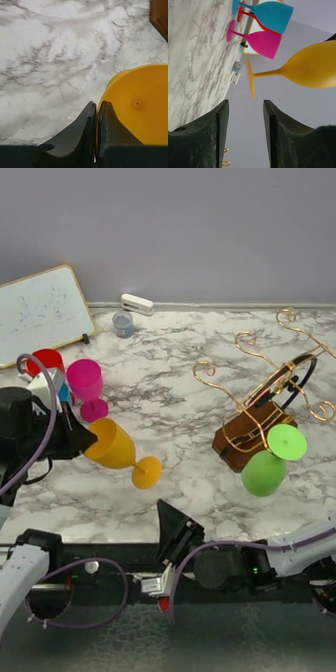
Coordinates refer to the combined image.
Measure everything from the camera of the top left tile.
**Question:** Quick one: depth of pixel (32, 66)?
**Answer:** ~36 cm

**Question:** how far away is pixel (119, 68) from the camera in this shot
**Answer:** ~42 cm

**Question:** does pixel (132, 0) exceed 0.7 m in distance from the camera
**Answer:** No

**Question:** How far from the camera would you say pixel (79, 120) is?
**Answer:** ~11 cm

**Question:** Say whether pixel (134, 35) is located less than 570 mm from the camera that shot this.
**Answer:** Yes

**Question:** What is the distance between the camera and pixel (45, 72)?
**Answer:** ~36 cm

